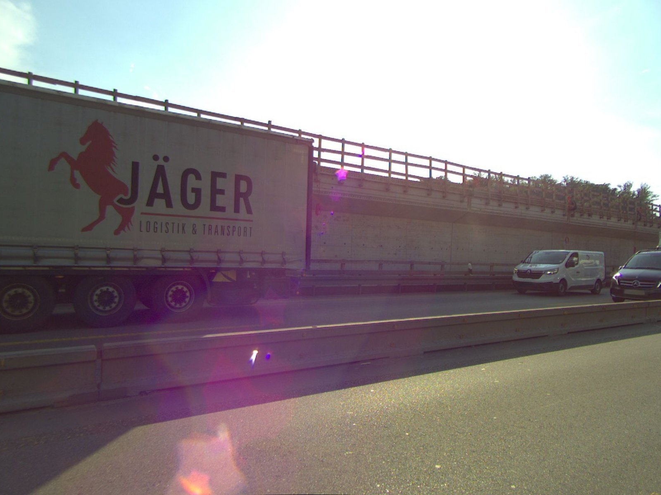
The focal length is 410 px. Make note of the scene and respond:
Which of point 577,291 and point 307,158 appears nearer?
point 307,158

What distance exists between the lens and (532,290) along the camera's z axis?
18.1 m

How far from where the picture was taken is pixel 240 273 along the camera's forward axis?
29.8ft

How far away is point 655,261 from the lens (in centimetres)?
1600

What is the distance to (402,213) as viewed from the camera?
69.3 ft

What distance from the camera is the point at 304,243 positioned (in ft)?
31.0

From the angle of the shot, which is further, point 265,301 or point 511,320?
point 265,301

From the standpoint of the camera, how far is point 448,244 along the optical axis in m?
23.2

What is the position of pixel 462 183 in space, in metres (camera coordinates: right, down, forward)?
(6.99, -3.30, 22.08)

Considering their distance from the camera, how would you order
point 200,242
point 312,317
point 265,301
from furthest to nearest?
point 265,301
point 312,317
point 200,242

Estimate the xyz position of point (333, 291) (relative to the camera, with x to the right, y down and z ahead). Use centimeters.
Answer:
(10, 159, 1542)

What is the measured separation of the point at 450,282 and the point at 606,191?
19917mm

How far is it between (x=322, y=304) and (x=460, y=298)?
199 inches

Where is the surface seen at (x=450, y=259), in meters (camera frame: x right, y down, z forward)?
(6.14, 0.58, 21.18)

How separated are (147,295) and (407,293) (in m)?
8.98

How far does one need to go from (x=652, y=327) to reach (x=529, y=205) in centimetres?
1811

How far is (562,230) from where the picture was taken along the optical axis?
29738 mm

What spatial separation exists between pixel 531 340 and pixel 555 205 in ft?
76.5

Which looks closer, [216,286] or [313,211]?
[216,286]

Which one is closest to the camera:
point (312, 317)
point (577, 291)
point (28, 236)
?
point (28, 236)

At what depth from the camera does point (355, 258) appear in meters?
17.7

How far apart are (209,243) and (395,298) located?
263 inches

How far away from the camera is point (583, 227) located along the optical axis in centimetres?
3058
